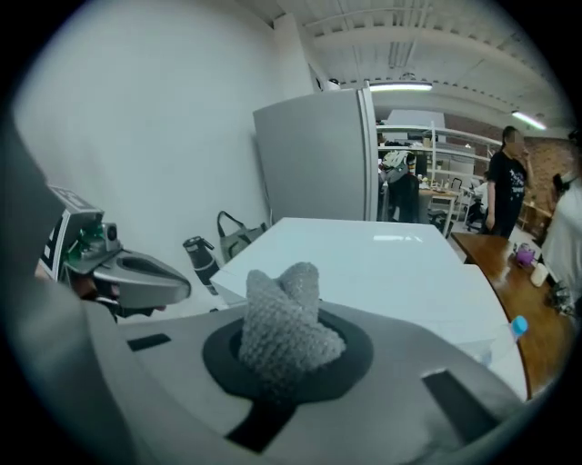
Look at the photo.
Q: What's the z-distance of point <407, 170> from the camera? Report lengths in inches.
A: 41.0 inches
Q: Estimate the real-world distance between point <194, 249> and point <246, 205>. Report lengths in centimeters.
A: 41.0 centimeters
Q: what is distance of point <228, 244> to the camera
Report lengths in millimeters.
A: 579 millimeters
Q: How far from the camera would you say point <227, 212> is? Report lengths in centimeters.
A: 66.0 centimeters
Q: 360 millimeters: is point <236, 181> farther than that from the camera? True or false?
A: True
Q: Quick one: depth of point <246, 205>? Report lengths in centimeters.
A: 76.7 centimeters
